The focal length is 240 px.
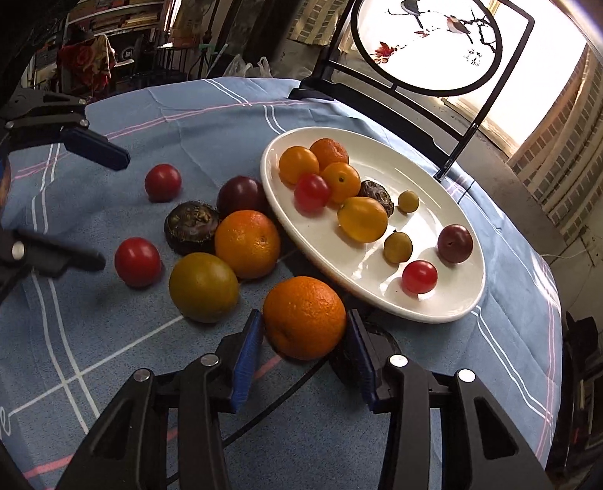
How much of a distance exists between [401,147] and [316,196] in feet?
1.189

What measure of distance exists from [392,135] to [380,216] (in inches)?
15.51

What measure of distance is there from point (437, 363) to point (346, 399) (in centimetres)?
8.7

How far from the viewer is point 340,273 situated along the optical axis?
0.132 m

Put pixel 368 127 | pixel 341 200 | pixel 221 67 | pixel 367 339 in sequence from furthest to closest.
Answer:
pixel 221 67 → pixel 368 127 → pixel 341 200 → pixel 367 339

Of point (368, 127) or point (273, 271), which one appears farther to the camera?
point (368, 127)

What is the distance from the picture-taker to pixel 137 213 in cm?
15.1

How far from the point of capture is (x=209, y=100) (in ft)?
1.041

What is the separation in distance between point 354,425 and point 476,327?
170 millimetres

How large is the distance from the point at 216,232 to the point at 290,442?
0.132 meters

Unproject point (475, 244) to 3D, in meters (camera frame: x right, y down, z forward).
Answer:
(0.204, -0.003, 0.223)

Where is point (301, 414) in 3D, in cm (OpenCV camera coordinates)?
(0.0, 9.3, 10.6)

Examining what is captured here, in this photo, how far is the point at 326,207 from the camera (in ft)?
0.692

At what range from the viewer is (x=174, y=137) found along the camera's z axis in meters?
0.216

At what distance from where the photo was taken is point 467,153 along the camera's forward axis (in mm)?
817

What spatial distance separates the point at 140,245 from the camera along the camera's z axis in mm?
114

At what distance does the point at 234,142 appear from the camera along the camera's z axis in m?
0.250

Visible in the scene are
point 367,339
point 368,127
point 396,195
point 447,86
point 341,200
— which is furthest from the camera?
point 368,127

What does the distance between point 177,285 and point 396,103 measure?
1.226 m

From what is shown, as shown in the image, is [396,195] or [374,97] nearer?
[396,195]

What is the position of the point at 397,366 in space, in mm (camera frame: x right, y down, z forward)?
(34, 42, 70)

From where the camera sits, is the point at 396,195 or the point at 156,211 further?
the point at 396,195

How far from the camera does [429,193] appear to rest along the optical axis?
0.921 ft
